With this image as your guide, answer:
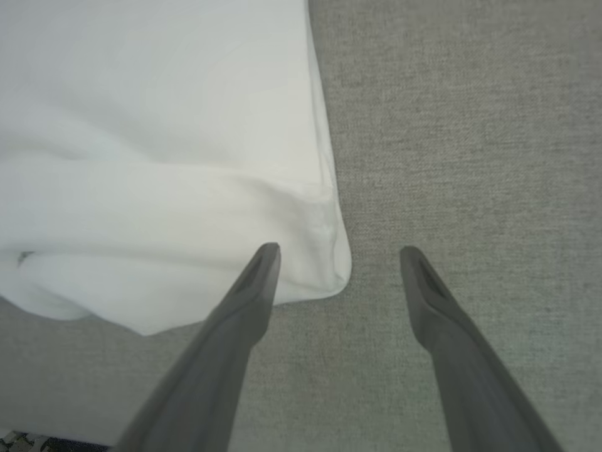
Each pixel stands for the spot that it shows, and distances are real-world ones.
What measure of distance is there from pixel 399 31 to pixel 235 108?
0.07 meters

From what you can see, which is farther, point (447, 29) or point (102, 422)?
point (102, 422)

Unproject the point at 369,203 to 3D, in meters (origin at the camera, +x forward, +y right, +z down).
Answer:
(0.117, 0.027, -0.008)

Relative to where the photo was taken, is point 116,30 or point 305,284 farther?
point 116,30

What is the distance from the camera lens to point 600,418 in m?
0.09

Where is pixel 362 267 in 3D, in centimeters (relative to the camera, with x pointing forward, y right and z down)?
(11.8, 2.4, 1.6)

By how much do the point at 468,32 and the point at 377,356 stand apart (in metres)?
0.13

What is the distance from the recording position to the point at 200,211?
134mm

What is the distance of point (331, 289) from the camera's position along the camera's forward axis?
0.399 ft

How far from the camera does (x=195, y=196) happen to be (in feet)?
0.44

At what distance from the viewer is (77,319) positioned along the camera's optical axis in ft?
0.52

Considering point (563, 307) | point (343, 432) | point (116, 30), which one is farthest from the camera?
point (116, 30)

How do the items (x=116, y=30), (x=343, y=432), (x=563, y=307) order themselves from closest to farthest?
(x=563, y=307) < (x=343, y=432) < (x=116, y=30)

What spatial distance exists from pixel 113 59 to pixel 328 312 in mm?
150

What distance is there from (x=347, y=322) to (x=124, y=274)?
0.10m

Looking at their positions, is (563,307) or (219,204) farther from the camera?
(219,204)

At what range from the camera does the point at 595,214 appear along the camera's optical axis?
95mm

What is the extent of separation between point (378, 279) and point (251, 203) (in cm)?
5.9

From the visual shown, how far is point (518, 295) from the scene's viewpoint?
0.333 feet

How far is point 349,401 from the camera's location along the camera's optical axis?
11.9 centimetres

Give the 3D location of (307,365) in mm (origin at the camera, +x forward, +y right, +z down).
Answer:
(123, 3, 55)

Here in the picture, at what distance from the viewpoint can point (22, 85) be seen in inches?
6.21

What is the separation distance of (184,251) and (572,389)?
0.511 ft
